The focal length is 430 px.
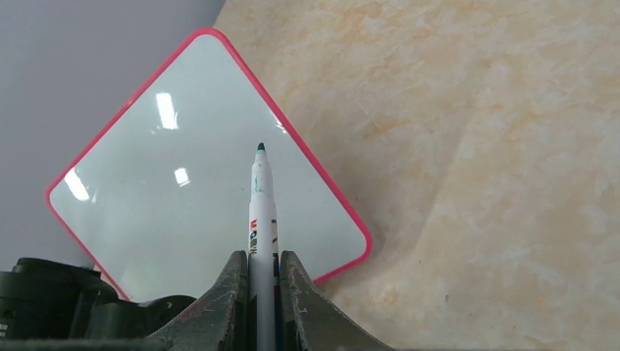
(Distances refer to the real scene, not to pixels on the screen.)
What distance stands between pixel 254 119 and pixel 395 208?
0.592 feet

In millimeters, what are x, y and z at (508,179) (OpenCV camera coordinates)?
(182, 5, 405)

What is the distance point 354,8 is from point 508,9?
23.7 cm

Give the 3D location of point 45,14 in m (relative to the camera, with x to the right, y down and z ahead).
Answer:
(-0.502, -0.307, 0.784)

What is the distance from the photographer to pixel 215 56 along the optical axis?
0.402m

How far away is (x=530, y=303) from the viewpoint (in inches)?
13.85

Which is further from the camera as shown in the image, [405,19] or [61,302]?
[405,19]

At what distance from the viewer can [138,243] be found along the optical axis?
509mm

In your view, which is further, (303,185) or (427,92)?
(427,92)

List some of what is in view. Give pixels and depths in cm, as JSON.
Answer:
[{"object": "uncapped green-tipped marker", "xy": [260, 198], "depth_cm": 15.9}]

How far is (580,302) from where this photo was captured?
331 millimetres

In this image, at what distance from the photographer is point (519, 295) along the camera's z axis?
0.359 metres

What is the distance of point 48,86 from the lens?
0.810 m

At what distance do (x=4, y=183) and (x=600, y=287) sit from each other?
949mm

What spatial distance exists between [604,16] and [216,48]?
1.168ft

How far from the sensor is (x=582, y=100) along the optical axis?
39.2 centimetres

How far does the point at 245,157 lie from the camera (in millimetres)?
431

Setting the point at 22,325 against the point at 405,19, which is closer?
the point at 22,325
